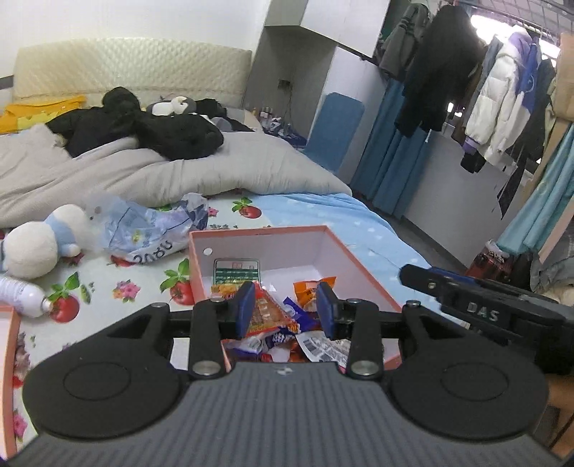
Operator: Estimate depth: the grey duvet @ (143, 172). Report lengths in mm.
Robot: I'd say 673 mm.
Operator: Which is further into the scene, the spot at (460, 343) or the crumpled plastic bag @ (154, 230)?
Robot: The crumpled plastic bag @ (154, 230), it's more distant.
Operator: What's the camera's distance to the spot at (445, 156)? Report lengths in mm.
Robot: Looks like 1964 mm.
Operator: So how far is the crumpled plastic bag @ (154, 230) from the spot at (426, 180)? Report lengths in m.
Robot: Estimated: 2.26 m.
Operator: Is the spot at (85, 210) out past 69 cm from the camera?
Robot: No.
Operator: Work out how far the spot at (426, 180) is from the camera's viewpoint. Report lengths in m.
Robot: The spot at (426, 180) sits about 2.15 m away.
